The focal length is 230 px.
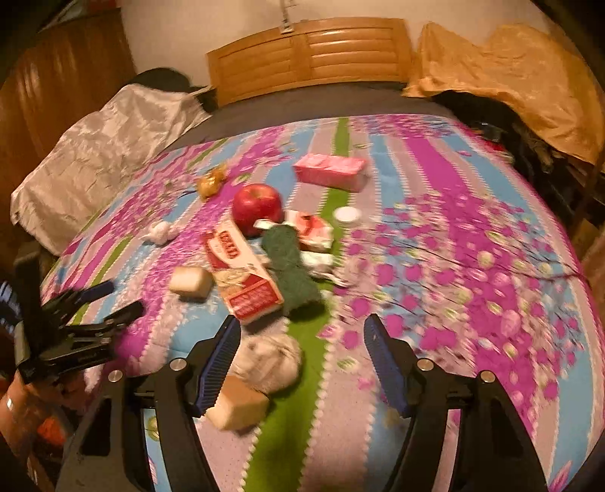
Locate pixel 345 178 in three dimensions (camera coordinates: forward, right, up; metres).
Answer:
(0.368, 0.073, 0.133)

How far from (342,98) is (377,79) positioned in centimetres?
60.7

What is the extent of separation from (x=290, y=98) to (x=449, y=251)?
1304mm

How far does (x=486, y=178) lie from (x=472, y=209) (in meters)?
0.13

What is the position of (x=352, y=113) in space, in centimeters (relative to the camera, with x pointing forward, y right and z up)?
(73.5, 19.0, 54.1)

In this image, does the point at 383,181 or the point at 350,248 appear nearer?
the point at 350,248

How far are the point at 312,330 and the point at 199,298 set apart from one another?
148 millimetres

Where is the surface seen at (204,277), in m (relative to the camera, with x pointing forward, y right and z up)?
(0.258, -0.115, -0.023)

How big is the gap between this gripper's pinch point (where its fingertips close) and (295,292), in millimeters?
87

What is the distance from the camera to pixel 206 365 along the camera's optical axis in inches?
2.98

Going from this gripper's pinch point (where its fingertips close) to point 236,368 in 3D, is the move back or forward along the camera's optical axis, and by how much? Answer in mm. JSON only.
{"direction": "forward", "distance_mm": 27}

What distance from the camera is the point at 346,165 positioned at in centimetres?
37.6

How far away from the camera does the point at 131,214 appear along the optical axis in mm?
536

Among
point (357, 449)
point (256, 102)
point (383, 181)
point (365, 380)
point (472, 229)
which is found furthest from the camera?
point (256, 102)

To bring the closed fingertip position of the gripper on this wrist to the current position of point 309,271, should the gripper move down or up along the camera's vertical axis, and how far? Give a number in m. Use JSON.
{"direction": "up", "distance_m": 0.023}

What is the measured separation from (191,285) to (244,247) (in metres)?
0.08

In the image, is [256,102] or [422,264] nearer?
[422,264]

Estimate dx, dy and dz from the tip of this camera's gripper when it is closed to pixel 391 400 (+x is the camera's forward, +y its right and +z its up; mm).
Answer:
(-60, 32, -15)

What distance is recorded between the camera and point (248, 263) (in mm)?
256

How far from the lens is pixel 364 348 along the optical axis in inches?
7.67

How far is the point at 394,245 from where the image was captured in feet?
0.89

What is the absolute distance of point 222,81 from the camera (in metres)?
1.37

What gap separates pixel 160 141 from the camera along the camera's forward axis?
1145 mm

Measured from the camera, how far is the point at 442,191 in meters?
0.32

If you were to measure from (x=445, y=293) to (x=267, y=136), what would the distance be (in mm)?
700

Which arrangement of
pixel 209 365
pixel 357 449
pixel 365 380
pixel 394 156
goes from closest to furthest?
1. pixel 209 365
2. pixel 357 449
3. pixel 365 380
4. pixel 394 156
